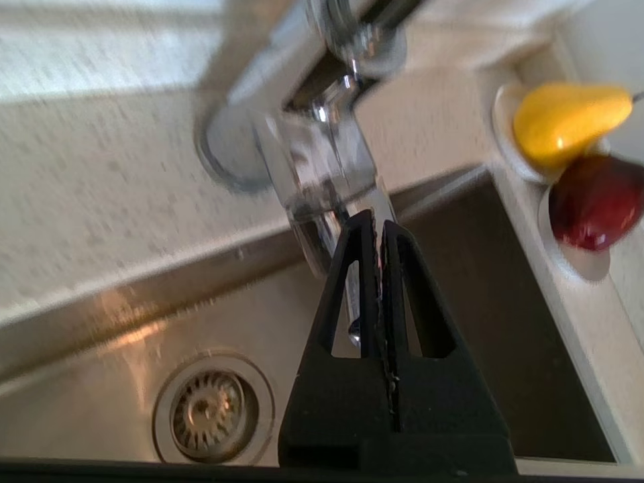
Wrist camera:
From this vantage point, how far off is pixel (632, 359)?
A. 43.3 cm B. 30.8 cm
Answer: A. 43.3 cm
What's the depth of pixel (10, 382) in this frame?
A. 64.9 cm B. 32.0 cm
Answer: B. 32.0 cm
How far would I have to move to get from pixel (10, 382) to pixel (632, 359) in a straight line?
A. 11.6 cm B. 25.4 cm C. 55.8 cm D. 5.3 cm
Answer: C. 55.8 cm
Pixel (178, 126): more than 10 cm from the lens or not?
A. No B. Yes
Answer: B. Yes
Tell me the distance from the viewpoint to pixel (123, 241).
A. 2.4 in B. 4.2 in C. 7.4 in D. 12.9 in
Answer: C. 7.4 in
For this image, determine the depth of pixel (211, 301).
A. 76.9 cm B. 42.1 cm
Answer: B. 42.1 cm
